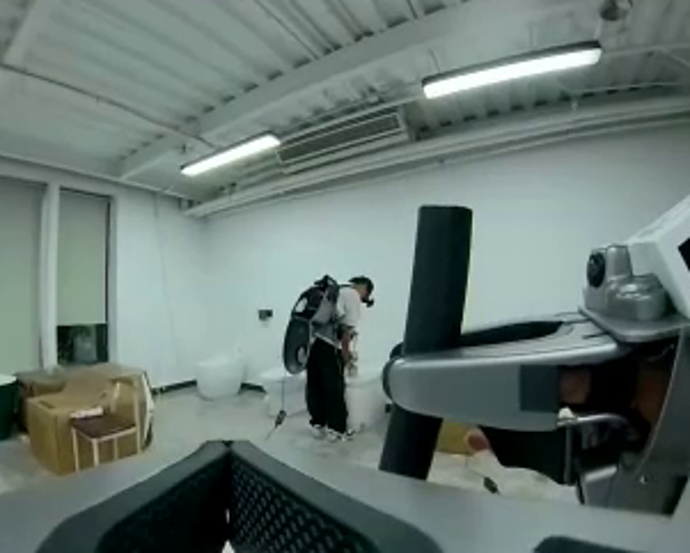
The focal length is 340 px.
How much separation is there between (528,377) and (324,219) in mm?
4270

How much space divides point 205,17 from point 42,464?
134.74 inches

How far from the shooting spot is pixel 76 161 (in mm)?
2976

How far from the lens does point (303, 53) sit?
2.346m

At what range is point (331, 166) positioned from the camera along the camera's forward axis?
375.0 cm

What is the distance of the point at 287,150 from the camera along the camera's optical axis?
11.540ft

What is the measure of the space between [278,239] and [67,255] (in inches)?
106.62

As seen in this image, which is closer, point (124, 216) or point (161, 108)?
point (161, 108)

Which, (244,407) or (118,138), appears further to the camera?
(244,407)

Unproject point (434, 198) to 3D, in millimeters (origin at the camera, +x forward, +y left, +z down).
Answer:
(3882, -988, -832)

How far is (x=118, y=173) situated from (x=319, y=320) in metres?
3.013

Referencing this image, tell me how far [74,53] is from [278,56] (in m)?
1.502

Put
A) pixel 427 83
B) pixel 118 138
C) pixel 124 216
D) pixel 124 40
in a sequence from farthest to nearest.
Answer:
pixel 124 216 > pixel 118 138 > pixel 427 83 > pixel 124 40

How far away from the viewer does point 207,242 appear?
5048 millimetres

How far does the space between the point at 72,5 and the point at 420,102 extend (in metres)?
3.029

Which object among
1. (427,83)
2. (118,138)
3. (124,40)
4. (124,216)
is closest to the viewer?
(124,40)

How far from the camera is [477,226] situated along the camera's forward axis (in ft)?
12.202

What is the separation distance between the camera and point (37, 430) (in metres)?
1.774

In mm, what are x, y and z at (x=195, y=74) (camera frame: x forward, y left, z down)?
(2306, 1071, -1612)

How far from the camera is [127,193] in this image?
12.554 feet

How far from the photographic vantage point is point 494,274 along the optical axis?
3.658 metres

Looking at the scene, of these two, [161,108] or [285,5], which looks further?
[161,108]

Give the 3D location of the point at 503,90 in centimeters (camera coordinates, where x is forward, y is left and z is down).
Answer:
(315.4, -158.1, -170.3)
